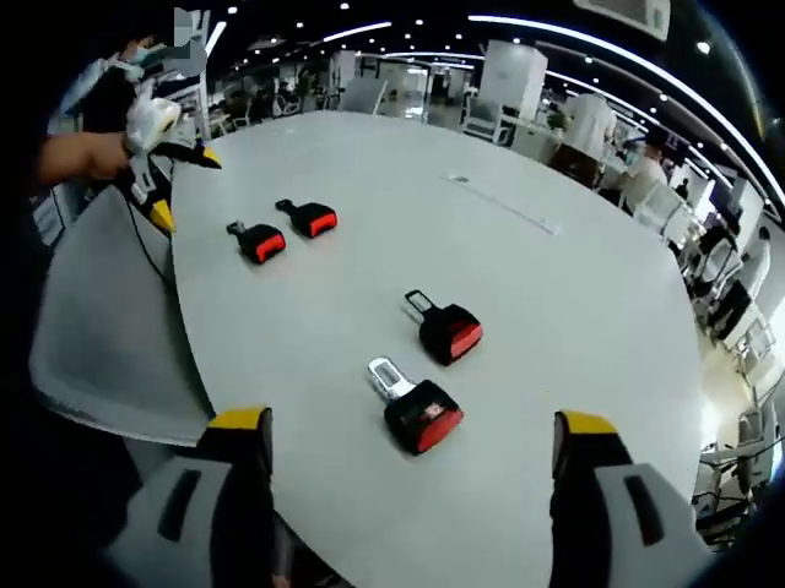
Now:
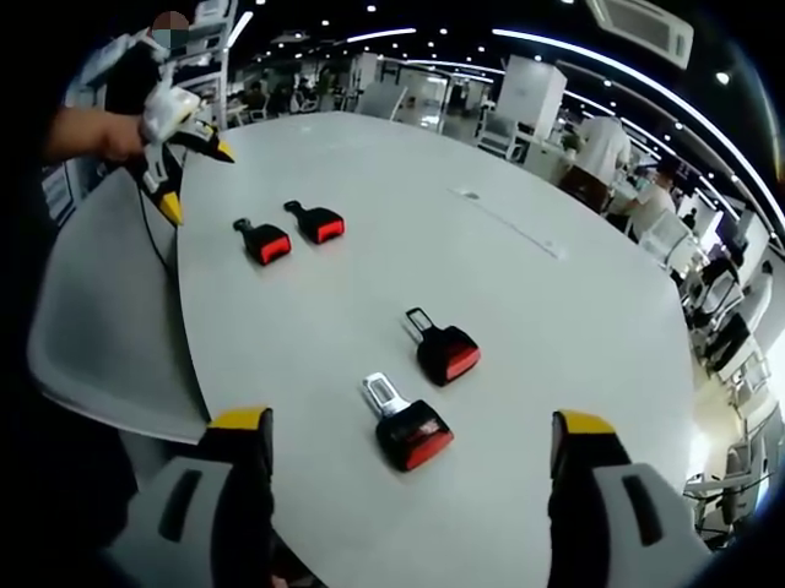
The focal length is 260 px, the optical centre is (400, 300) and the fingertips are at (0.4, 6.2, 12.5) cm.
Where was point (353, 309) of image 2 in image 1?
[352, 296]
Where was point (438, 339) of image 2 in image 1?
[439, 319]
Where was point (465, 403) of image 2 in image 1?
[472, 380]
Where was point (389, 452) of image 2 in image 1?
[399, 436]
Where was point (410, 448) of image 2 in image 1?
[420, 430]
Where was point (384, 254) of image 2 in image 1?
[378, 242]
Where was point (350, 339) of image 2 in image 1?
[351, 326]
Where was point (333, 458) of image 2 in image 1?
[340, 445]
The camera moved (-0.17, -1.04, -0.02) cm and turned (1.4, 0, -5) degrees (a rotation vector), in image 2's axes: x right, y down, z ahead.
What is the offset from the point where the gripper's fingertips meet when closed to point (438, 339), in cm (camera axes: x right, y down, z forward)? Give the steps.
In image 1: (439, 319)
Lens distortion: too large to triangulate
Depth ≈ 24.0 cm
Right of the camera = (x − centre x) × depth / focal length = (438 − 400) × 24.0 / 260 = 3.5 cm
Down from the camera = (y − centre y) × depth / focal length = (339 − 300) × 24.0 / 260 = 3.6 cm
From the fingertips = (right, down, depth) − fingertips = (3.5, 3.6, 24.0) − (0.4, 6.2, 12.5) = (3.1, -2.6, 11.5) cm
Between the fingers? no
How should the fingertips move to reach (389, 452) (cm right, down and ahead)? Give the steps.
In image 1: (399, 436)
Lens distortion: too large to triangulate
Depth ≈ 17.8 cm
Right of the camera ≈ -0.9 cm
Down from the camera ≈ 11.9 cm
From the fingertips = (right, down, depth) − fingertips = (-0.9, 11.9, 17.8) − (0.4, 6.2, 12.5) = (-1.3, 5.7, 5.3) cm
Between the fingers? no
